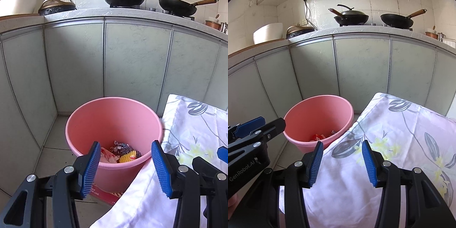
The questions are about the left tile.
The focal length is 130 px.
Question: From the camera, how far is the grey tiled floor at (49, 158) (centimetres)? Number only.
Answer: 72.9

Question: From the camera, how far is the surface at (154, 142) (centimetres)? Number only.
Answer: 11.4

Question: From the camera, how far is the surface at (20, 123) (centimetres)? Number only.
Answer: 52.1

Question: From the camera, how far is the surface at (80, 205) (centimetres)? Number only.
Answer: 54.0

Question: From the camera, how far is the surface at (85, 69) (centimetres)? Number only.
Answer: 78.3

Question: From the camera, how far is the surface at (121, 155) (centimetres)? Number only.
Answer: 43.0

